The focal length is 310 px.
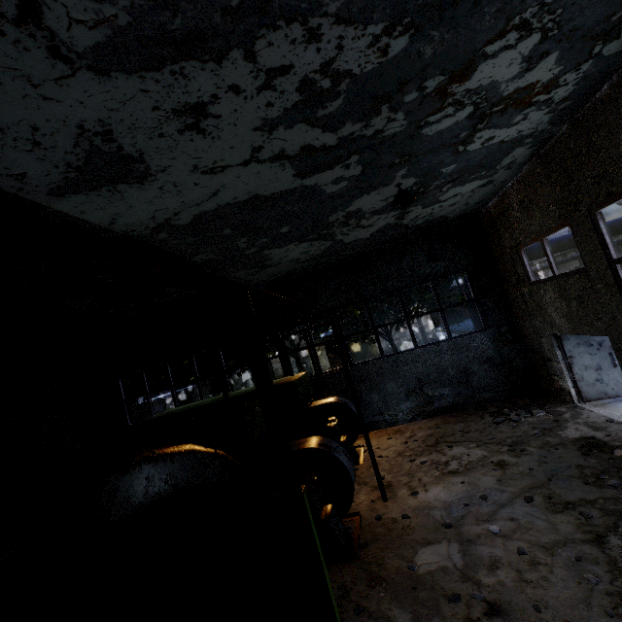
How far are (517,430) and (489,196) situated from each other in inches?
283

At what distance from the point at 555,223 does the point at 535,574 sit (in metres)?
7.51

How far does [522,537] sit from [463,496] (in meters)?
1.55

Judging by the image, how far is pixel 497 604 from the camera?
412 cm

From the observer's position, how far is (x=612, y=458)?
251 inches

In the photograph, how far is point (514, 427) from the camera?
29.7 ft

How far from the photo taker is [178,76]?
311 centimetres

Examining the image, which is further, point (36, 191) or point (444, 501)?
point (444, 501)

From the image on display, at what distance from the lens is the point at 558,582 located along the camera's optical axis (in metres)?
4.17

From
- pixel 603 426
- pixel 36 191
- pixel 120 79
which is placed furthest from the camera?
pixel 603 426

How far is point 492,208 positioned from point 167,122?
35.3 ft

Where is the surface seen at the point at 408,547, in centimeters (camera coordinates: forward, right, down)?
(557, 175, 424)

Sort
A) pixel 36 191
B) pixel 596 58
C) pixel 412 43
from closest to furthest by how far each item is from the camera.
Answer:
pixel 412 43 → pixel 36 191 → pixel 596 58

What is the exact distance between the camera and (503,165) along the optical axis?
7.84m

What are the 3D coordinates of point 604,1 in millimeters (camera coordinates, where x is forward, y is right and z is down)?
(3711, 3508, -3694)

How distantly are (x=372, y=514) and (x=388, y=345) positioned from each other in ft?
92.7

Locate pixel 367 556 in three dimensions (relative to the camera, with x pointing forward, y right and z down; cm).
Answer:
(564, 103, 445)

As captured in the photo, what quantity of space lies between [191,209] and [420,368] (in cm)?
985

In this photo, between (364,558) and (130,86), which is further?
(364,558)

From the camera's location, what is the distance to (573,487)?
19.3 feet

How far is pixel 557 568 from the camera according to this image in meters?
4.38

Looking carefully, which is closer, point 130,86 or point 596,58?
point 130,86

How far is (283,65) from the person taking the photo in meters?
3.33
